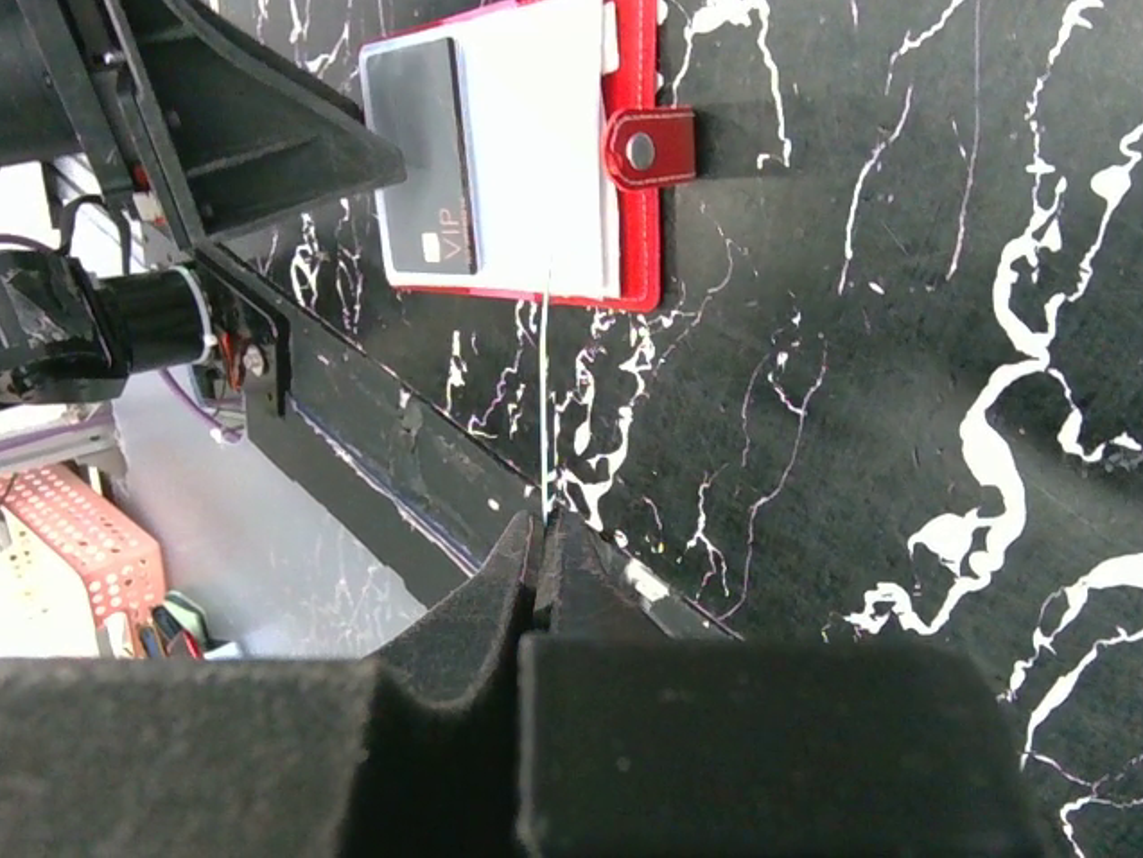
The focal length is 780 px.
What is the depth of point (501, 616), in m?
0.091
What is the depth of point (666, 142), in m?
0.227
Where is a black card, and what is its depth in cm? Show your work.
Location: (413, 112)
Opposite edges: (407, 48), (431, 271)
Size in pixels = √((431 - 407)² + (271 - 48)²) = 224 px
Real size ≈ 8.4 cm
Depth = focal length × real size / size in pixels = 780 × 8.4 / 224 = 29.2 cm
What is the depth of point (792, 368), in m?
0.235
